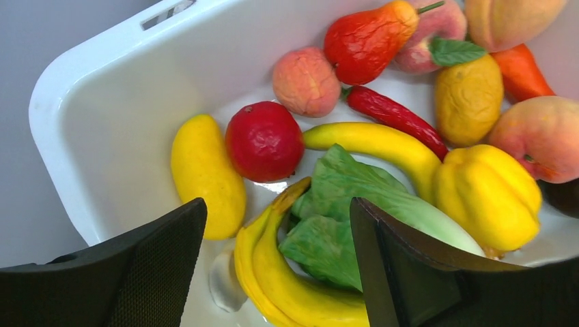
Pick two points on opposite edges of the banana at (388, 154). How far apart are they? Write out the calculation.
True size ≈ 11.4 cm
Edges: (322, 124), (433, 175)
Size in the image = √((433 − 322)² + (175 − 124)²) = 122 px
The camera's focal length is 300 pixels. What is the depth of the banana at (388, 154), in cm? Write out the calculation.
Distance from the camera = focal length × true size ÷ size in the image = 300 × 11.4 ÷ 122 = 28.0 cm
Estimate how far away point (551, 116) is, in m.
0.23
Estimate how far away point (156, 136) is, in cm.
26.2
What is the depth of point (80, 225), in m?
0.17
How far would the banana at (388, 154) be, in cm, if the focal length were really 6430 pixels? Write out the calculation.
Distance from the camera = focal length × true size ÷ size in the image = 6430 × 11.4 ÷ 122 = 600.8 cm
